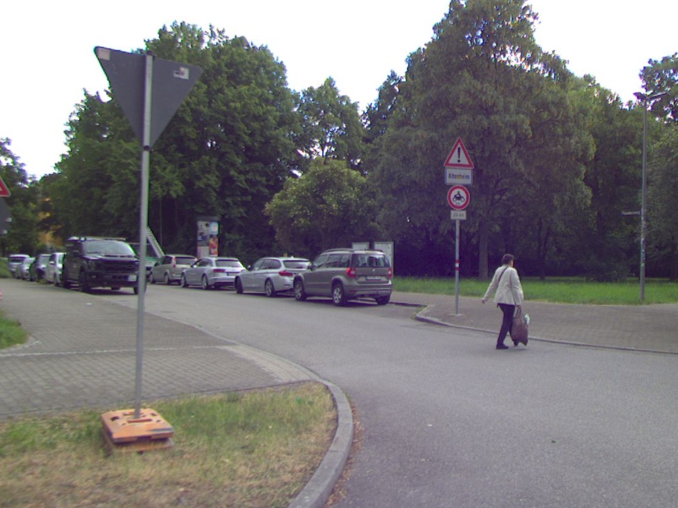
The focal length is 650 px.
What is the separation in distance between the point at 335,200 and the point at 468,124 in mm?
9763

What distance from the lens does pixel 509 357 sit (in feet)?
31.6

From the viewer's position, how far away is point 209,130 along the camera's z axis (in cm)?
4674

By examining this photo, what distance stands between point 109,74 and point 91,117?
216 feet

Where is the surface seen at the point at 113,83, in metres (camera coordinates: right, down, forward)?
(-1.75, -1.28, 5.26)

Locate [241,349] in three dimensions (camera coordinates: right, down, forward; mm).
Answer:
(-1444, 1378, 9906)

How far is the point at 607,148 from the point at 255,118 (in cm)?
2632

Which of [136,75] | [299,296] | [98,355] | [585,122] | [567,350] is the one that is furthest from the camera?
[585,122]

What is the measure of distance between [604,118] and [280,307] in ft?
89.6

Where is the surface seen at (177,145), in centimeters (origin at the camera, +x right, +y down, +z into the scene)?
(-1192, -785, 4975)

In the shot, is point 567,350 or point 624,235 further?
point 624,235

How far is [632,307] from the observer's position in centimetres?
1692

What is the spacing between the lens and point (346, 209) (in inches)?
1504

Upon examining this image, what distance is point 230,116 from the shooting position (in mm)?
49362

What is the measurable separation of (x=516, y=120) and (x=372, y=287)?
15.2m

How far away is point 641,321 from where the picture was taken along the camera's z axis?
14.3m

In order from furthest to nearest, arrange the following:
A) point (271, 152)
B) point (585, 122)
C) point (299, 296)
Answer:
point (271, 152) > point (585, 122) > point (299, 296)

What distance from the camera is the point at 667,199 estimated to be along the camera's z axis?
30.2 metres

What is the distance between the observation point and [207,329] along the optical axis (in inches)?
480

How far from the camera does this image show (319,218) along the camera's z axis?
1482 inches

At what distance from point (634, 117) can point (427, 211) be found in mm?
15352

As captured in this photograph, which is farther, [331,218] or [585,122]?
[331,218]
